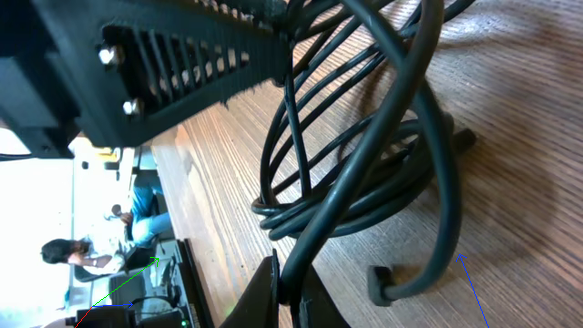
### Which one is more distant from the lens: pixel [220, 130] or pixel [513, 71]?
Pixel [220, 130]

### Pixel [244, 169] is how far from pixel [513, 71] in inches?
10.3 in

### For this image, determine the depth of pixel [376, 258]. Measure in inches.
7.3 in

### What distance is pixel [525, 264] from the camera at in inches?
4.9 in

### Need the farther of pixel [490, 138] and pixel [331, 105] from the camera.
Pixel [331, 105]

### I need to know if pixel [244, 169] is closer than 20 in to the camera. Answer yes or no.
Yes

